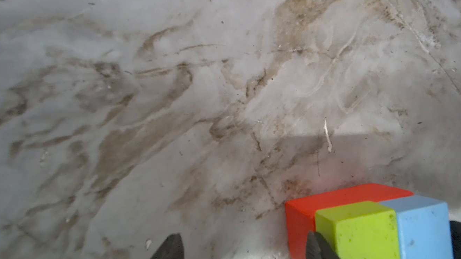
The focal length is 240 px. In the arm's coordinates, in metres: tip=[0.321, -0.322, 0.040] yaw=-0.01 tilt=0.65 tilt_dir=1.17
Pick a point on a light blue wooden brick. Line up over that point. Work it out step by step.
Light blue wooden brick: at (423, 225)
Where the gripper would land: (229, 227)
Error right in the image ≈ 0.075 m
Error up in the image ≈ 0.007 m
Image right, in the arm's axes = (cos(yaw), sin(yaw)) = (cos(-0.01), sin(-0.01)) = (1.000, -0.010)
Image up, in the arm's axes = (-sin(yaw), cos(yaw)) = (0.010, 1.000)
Move = error right × image right + error up × image up = 0.075 × (1.000, -0.010) + 0.007 × (0.010, 1.000) = (0.075, 0.006) m
Goal = tip + move = (0.321, -0.322) + (0.075, 0.006) = (0.396, -0.316) m
Distance to move = √(0.075² + 0.006²) = 0.075 m
Lined up to begin with (within 0.02 m)? 0.075 ≥ 0.02, so no
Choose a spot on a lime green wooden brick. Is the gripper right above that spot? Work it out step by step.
Lime green wooden brick: at (359, 227)
Where the gripper would land: (229, 227)
Error right in the image ≈ 0.042 m
Error up in the image ≈ 0.009 m
Image right, in the arm's axes = (cos(yaw), sin(yaw)) = (cos(-0.01), sin(-0.01)) = (1.000, -0.010)
Image up, in the arm's axes = (-sin(yaw), cos(yaw)) = (0.010, 1.000)
Move = error right × image right + error up × image up = 0.042 × (1.000, -0.010) + 0.009 × (0.010, 1.000) = (0.042, 0.009) m
Goal = tip + move = (0.321, -0.322) + (0.042, 0.009) = (0.363, -0.313) m
Distance to move = √(0.042² + 0.009²) = 0.043 m
Lined up (within 0.02 m)? 0.043 ≥ 0.02, so no
